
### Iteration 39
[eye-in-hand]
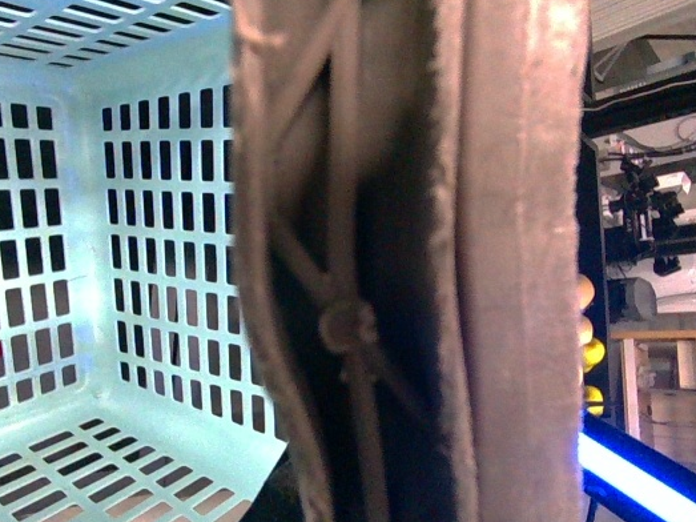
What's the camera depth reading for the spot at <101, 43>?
25.1 centimetres
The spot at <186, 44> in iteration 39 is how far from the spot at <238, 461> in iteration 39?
21.8 centimetres
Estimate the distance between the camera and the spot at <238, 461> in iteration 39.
28.6 centimetres

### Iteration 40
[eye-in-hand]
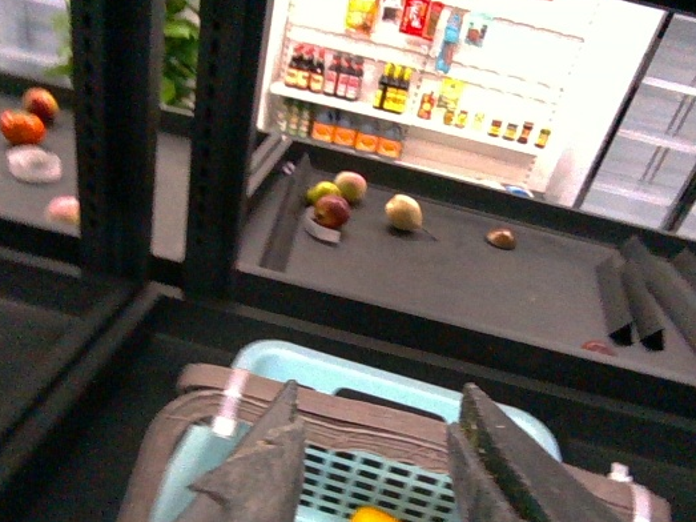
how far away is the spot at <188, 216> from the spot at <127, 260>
13.0 centimetres
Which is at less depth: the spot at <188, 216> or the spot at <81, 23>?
the spot at <81, 23>
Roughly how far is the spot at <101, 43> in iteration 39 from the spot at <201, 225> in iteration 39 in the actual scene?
9.8 centimetres
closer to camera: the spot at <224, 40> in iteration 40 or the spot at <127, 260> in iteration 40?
the spot at <224, 40> in iteration 40
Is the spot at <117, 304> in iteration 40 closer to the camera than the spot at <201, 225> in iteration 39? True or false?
false
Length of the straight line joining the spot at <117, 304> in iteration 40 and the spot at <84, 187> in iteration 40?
17.5 centimetres
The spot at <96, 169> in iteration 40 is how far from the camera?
74.0 centimetres
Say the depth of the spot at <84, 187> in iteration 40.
75.6 centimetres
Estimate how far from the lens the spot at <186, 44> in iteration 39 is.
26.1 centimetres
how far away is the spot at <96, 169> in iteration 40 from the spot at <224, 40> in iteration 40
25.7 centimetres
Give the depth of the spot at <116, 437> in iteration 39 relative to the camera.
30.7 centimetres
